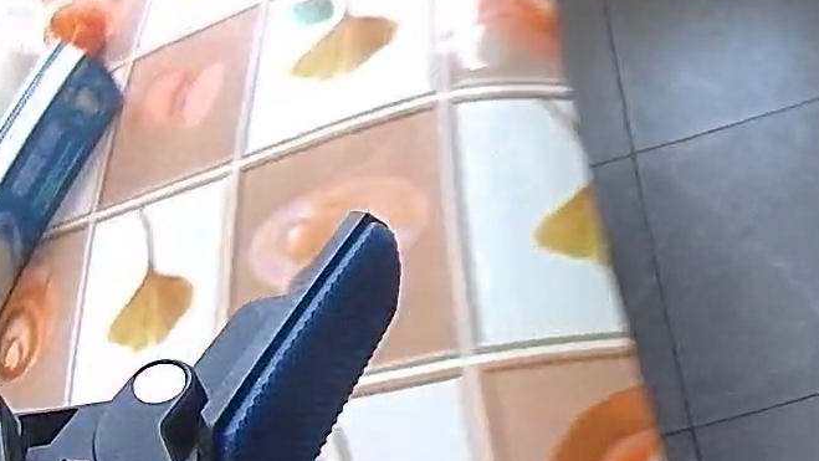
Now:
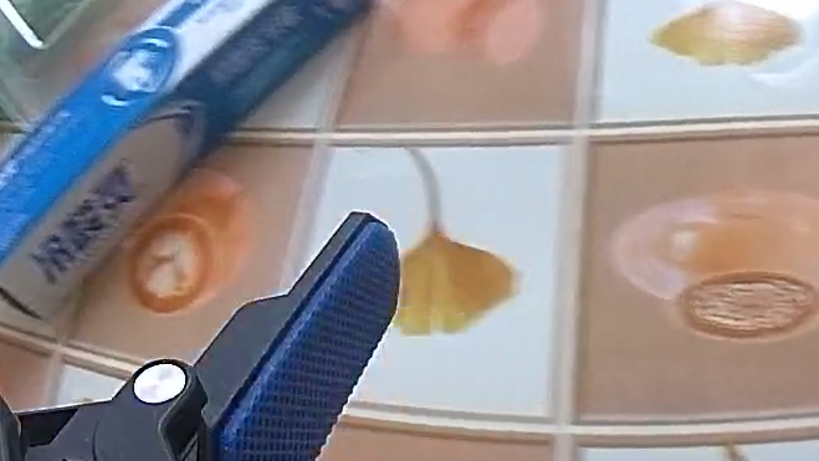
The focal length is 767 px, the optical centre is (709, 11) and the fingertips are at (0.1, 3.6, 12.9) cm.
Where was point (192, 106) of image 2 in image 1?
[5, 218]
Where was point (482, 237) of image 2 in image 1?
[176, 266]
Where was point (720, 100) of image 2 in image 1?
[330, 108]
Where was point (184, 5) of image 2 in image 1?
out of view
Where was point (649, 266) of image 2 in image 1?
[272, 261]
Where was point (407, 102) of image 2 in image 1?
[137, 174]
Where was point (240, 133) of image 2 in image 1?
[49, 230]
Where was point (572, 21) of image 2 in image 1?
[239, 74]
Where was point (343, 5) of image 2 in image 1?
[96, 111]
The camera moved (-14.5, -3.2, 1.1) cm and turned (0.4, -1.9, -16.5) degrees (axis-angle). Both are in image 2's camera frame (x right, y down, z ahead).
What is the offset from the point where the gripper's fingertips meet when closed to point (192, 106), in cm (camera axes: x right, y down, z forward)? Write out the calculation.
Match in image 1: (5, 218)
Lens distortion: too large to triangulate
Depth ≈ 23.0 cm
Right of the camera ≈ -18.8 cm
Down from the camera ≈ 3.5 cm
From the fingertips = (right, down, depth) − fingertips = (-18.8, 3.5, 23.0) − (0.1, 3.6, 12.9) = (-18.9, -0.1, 10.1) cm
Between the fingers? no
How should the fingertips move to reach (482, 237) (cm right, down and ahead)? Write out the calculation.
Match in image 1: (176, 266)
Lens distortion: too large to triangulate
Depth ≈ 22.3 cm
Right of the camera ≈ -7.0 cm
Down from the camera ≈ 7.0 cm
From the fingertips = (right, down, depth) − fingertips = (-7.0, 7.0, 22.3) − (0.1, 3.6, 12.9) = (-7.1, 3.4, 9.4) cm
Between the fingers? no
